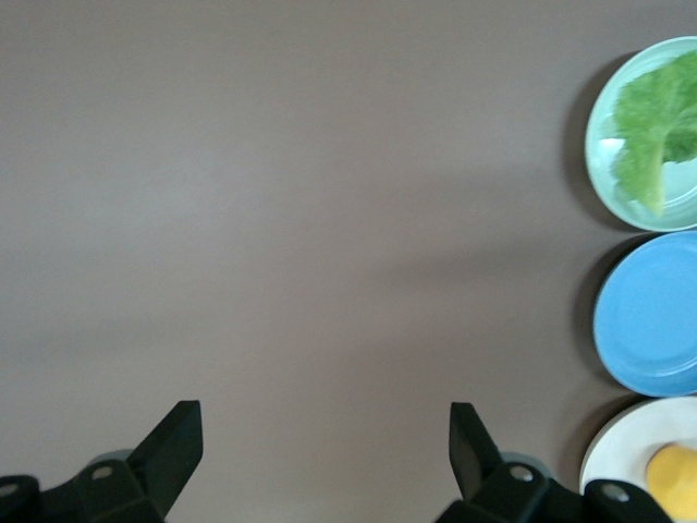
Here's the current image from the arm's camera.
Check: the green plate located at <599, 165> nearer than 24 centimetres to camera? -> No.
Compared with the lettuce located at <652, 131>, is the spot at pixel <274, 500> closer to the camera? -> No.
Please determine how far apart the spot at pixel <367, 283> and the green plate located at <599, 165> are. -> 28.9 centimetres.
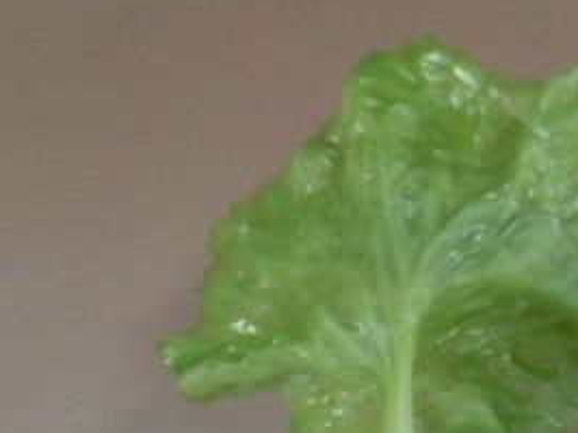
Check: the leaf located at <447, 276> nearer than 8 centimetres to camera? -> No.
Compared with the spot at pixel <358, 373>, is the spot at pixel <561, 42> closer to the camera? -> No.
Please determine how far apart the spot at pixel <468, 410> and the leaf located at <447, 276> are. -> 3.1 centimetres.
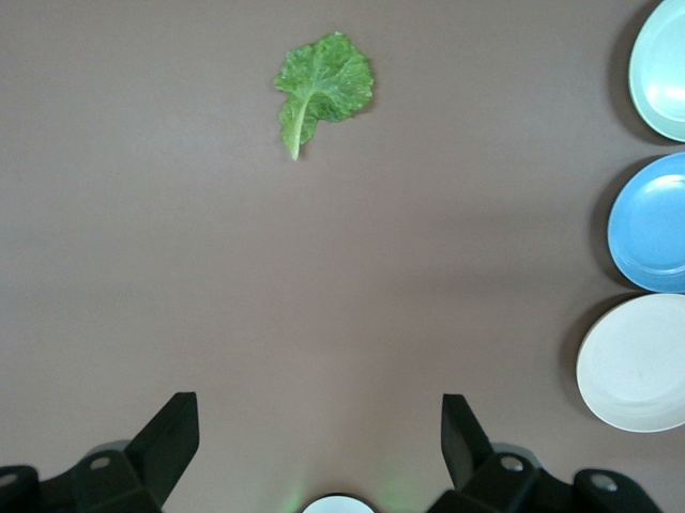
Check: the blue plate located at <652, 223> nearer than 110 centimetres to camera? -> Yes.
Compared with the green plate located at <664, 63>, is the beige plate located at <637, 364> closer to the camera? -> No.
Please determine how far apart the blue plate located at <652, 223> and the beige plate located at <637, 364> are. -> 21.8 centimetres.
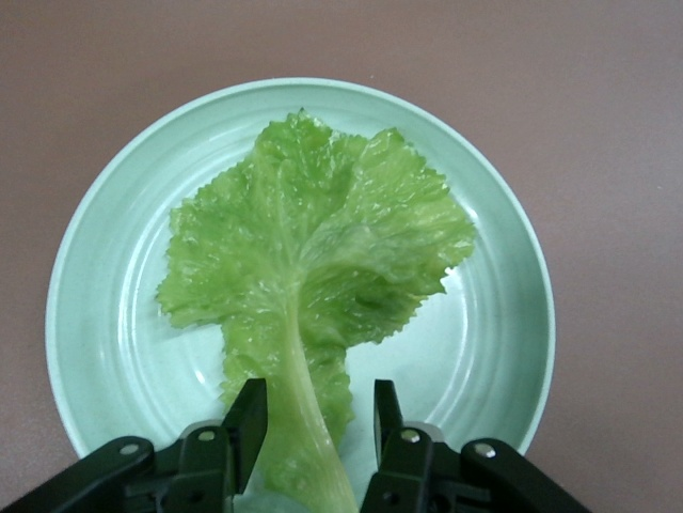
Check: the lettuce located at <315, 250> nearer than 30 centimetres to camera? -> Yes.
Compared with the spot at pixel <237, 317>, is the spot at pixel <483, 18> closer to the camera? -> No.
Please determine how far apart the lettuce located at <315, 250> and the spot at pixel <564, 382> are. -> 13.5 centimetres.
